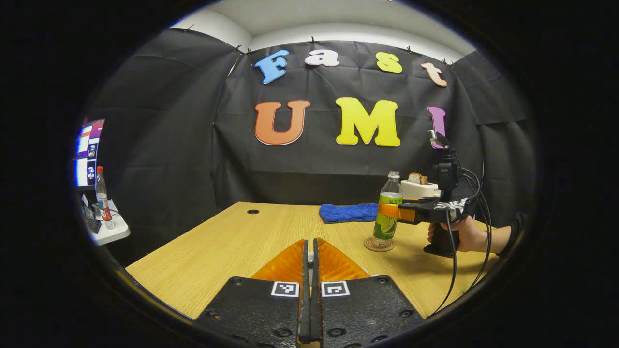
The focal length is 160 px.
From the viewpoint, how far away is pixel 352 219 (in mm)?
529

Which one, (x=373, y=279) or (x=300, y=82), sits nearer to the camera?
(x=373, y=279)

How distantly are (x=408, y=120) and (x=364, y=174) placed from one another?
425mm

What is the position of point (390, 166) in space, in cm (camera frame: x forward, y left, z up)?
(67.6, -39.7, 5.2)

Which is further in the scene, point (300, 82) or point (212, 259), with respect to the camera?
point (300, 82)

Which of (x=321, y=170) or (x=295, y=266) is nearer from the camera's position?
(x=295, y=266)

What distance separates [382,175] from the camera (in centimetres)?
68.5

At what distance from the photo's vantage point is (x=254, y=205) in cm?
69.3

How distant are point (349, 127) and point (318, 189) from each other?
1.234 ft

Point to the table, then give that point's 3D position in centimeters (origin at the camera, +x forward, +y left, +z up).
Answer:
(218,241), at (31.6, 24.1, -19.9)

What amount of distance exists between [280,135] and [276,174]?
0.737ft

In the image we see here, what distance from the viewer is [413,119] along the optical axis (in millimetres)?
629

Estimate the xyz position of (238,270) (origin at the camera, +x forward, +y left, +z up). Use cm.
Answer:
(22.3, 14.1, -21.3)

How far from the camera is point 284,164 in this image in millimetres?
739

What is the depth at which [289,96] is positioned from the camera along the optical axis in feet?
2.43

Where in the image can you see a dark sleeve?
(516, 227)

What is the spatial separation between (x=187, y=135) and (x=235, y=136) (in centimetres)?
28.2

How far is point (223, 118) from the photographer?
0.75 m

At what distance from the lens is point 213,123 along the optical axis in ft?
2.43
